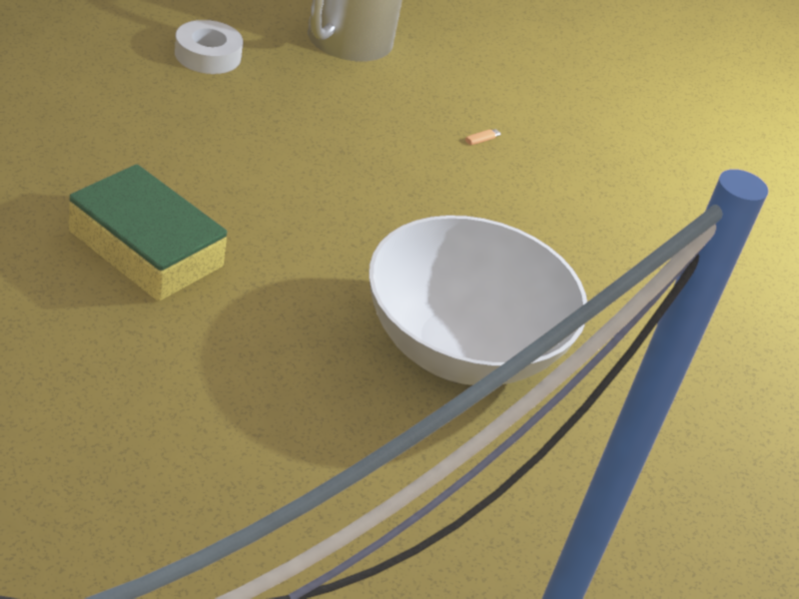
Query: Please tell me the depth of the bowl at <470, 296> as seen from the camera. (in centimeters) Leave out the unit.
Result: 102.1
Query: Does the gap between the lens and the sponge at <147, 231> exceed 200 cm? Answer yes or no.
Result: no
Query: is point <34, 423> behind point <319, 24> depth-wise
Answer yes or no.
Result: no
Query: What's the camera's distance to point <210, 152> in centimeters? Leave out the unit.
Result: 111.3
